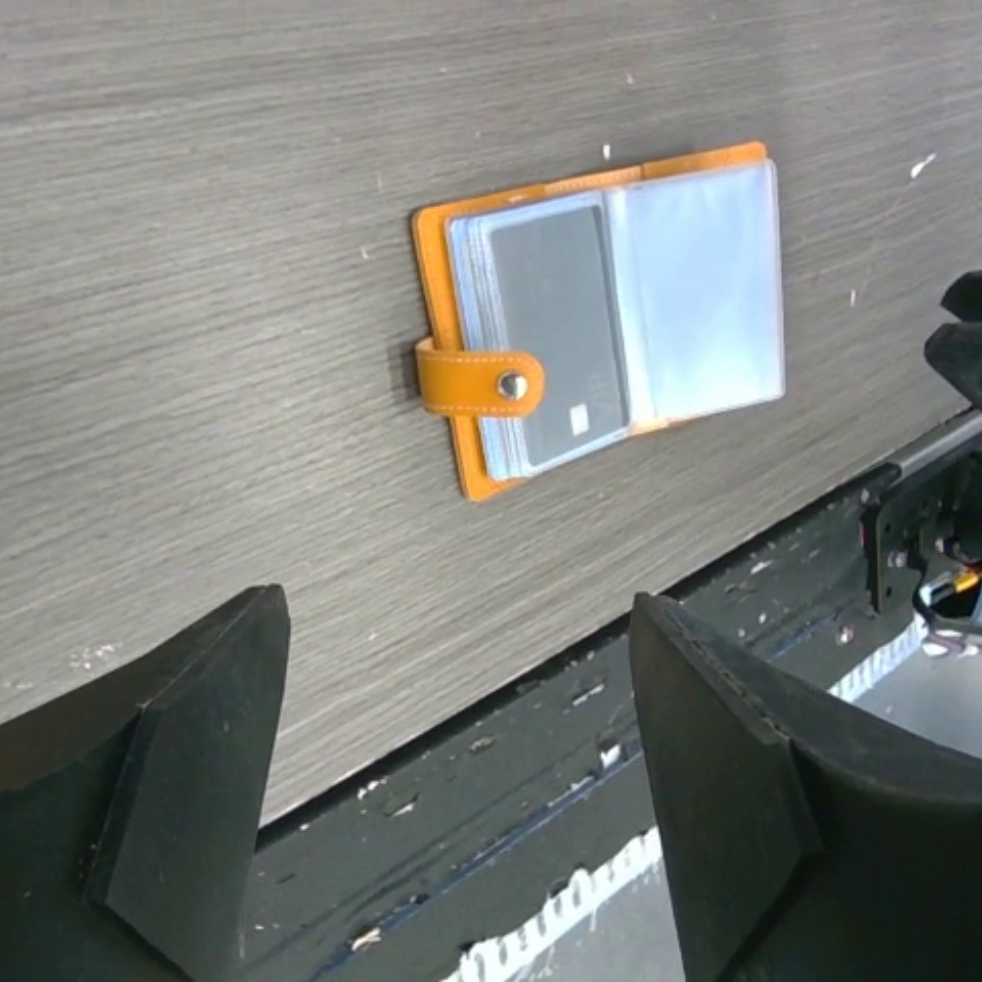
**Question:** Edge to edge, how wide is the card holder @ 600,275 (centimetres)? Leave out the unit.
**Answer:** 10.0

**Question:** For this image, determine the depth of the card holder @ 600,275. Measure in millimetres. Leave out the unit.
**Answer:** 329

